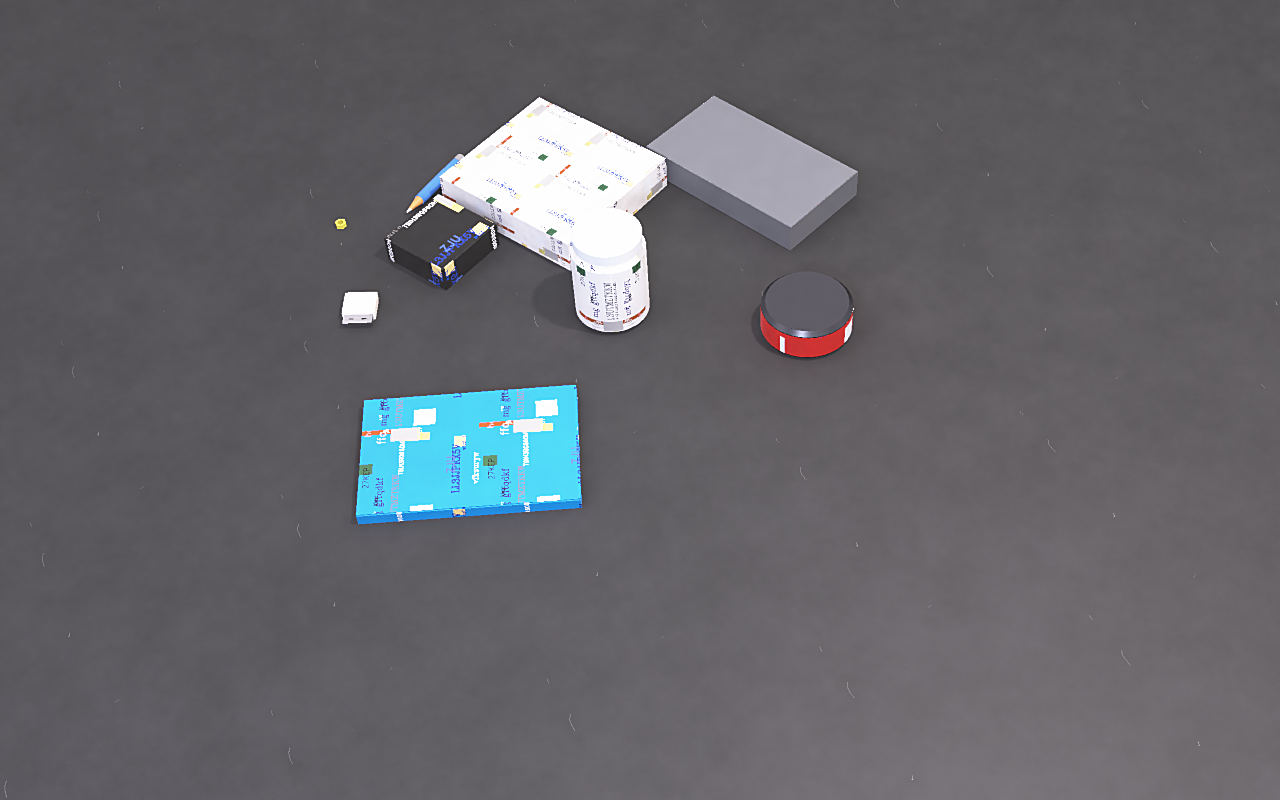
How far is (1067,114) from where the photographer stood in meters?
1.743

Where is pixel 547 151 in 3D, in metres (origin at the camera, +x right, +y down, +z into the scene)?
(-0.093, -0.251, 1.688)

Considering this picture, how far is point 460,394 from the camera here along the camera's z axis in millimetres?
1510

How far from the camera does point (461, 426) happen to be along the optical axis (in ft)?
4.870

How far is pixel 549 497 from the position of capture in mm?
1427

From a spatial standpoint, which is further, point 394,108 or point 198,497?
point 394,108

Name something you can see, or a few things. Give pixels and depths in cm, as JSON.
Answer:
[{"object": "book", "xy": [469, 455], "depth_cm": 146.2}, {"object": "marker", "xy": [432, 185], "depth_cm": 170.2}]

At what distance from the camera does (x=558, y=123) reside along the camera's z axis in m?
1.716

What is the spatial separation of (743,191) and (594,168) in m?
0.152

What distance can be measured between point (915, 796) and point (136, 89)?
1.164 meters

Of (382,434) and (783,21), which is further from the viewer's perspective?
(783,21)

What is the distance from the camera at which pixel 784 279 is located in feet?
5.097

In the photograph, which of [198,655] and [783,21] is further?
[783,21]

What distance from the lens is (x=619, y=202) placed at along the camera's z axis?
1640 millimetres

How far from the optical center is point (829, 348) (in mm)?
1526

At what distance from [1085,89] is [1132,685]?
0.732 m

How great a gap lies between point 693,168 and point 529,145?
17.0 cm

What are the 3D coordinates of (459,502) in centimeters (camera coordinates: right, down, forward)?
(-15.4, 8.8, 142.8)
